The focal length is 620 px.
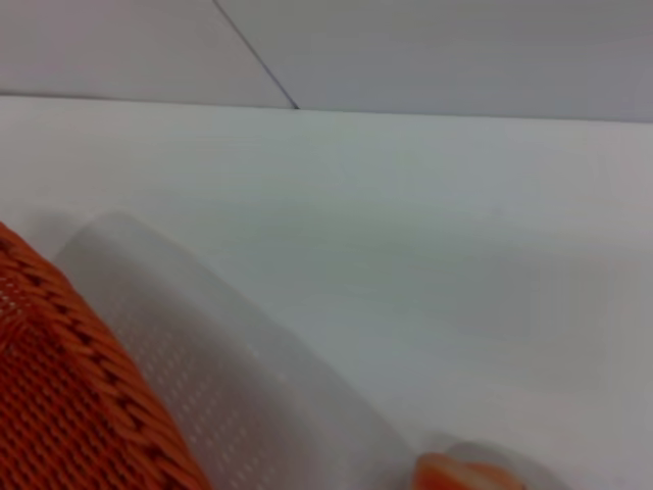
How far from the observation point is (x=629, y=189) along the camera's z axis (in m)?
0.28

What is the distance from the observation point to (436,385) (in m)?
0.28

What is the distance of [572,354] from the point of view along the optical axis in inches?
10.35

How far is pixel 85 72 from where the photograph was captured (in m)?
0.44

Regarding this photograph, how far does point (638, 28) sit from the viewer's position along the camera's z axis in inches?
9.24

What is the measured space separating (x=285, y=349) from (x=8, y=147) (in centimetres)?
34.1

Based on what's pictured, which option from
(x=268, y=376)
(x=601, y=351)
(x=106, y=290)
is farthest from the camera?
(x=106, y=290)

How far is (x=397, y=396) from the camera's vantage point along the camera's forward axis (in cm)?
28.5

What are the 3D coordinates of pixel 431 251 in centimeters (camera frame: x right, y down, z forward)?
(4.9, 0.3, 31.0)

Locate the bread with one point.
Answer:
[459,476]

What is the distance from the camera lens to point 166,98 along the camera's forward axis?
43.8 centimetres

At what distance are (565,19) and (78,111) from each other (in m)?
0.39

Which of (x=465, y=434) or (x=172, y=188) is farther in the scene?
(x=172, y=188)

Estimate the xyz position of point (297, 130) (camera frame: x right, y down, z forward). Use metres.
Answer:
(-0.022, -0.072, 0.385)

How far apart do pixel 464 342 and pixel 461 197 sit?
0.252 ft

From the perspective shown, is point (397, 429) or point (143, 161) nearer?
point (397, 429)

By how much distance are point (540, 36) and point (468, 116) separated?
0.266 feet

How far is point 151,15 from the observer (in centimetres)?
33.7
